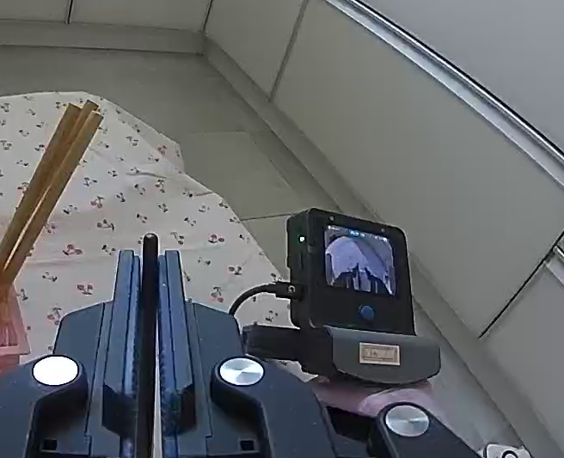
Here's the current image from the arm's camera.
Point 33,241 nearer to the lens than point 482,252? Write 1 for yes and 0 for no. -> 1
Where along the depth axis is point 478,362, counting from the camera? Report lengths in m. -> 0.878 m
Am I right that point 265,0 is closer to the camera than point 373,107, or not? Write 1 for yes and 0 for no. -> 0
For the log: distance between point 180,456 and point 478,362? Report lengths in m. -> 0.911 m
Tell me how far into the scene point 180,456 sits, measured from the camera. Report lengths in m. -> 0.071 m
